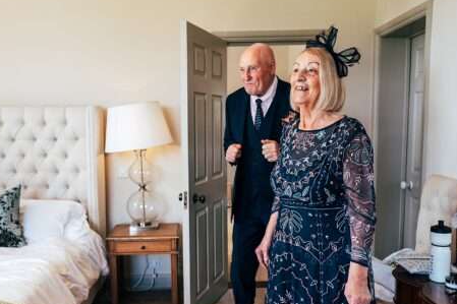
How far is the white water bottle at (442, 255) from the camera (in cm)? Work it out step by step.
Edges: (441, 220), (440, 283)
True span ≈ 25.1 cm
Apparent span = sqrt((441 - 440)^2 + (283 - 220)^2) = 63 px
Focal length ≈ 440 px
Depth = focal length * true span / apparent span = 440 * 25.1 / 63 = 175.3 cm
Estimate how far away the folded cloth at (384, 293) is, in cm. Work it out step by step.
Edges: (373, 287), (394, 299)
True span ≈ 12.1 cm
Apparent span = sqrt((394 - 373)^2 + (299 - 287)^2) = 24 px
Depth = focal length * true span / apparent span = 440 * 12.1 / 24 = 221.8 cm
